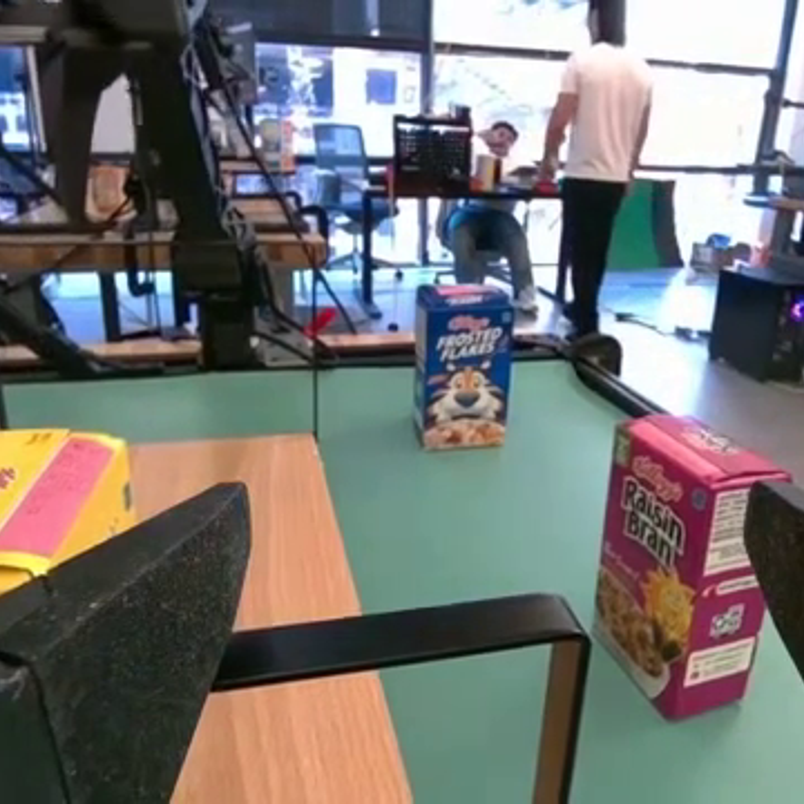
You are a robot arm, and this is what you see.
Left/right offset of the yellow box @ x=27, y=501 with respect to the end effector? (Unit: cm)
Answer:
left by 10.0
How far must the end effector move forward until its tips are level with the yellow box @ x=27, y=501? (Unit: cm) Leave out the unit.
Answer:
4.2
Does the pink box @ x=677, y=590 appear on the left or right relative to the tool tip?
Answer:
right
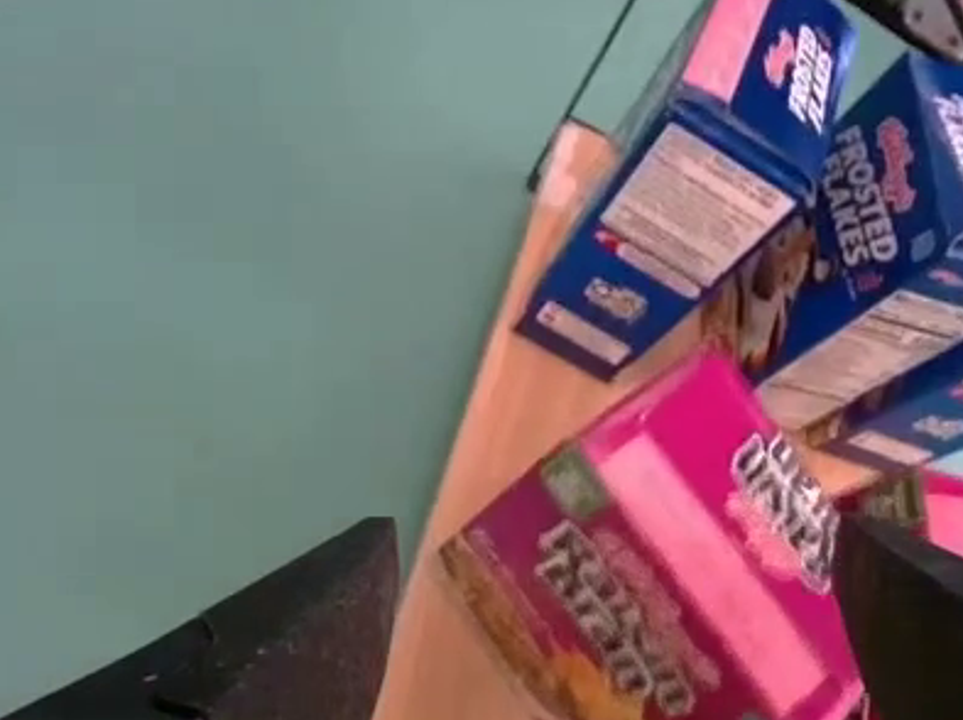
How far must the end effector move forward until its tips are level with the pink box @ x=640, y=579? (Unit: cm) Leave out the unit.
Answer:
3.1
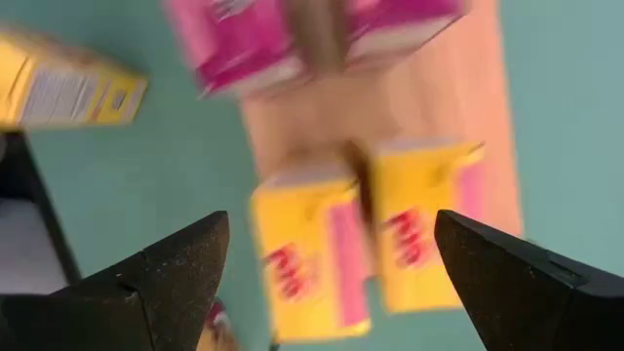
How far must the end effector move forward until its tips are level with the yellow cereal box @ x=65, y=89? (Unit: cm) Leave out the unit.
Answer:
10.6
